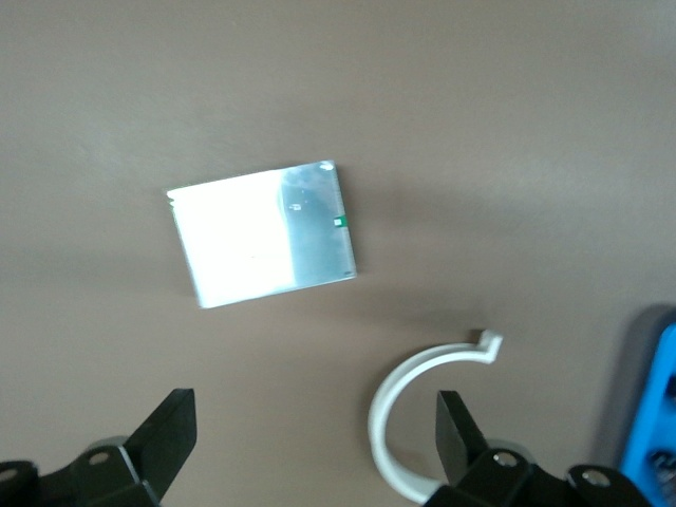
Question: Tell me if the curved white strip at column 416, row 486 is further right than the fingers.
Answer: Yes.

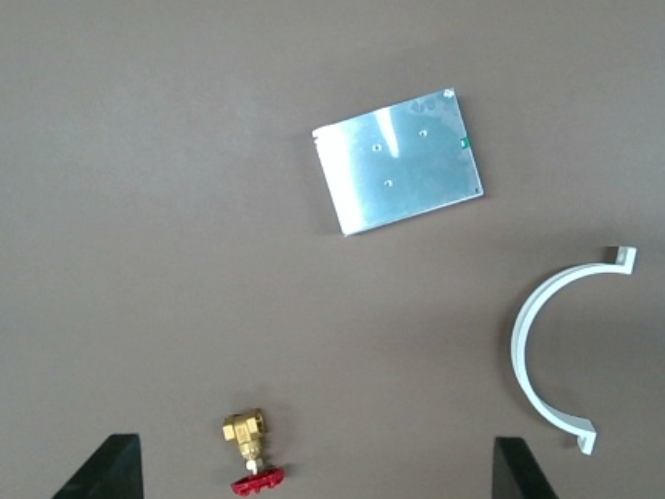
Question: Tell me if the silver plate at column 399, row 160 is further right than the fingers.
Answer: Yes.

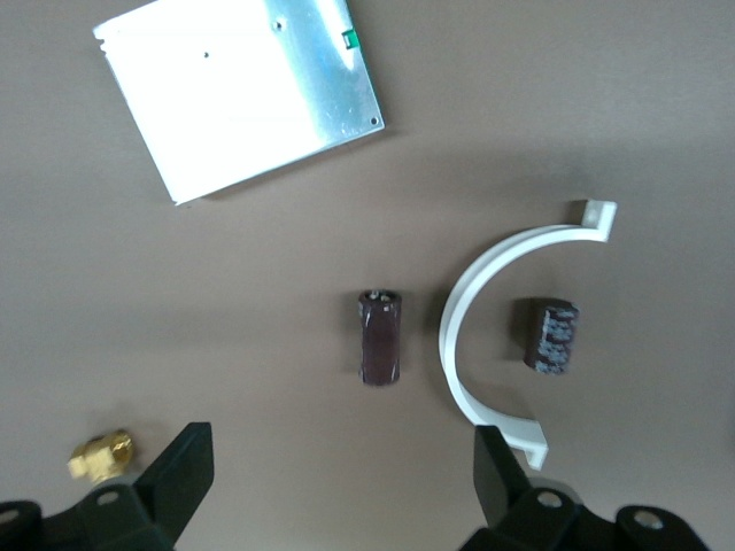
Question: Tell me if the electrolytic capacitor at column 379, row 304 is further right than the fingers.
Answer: Yes.

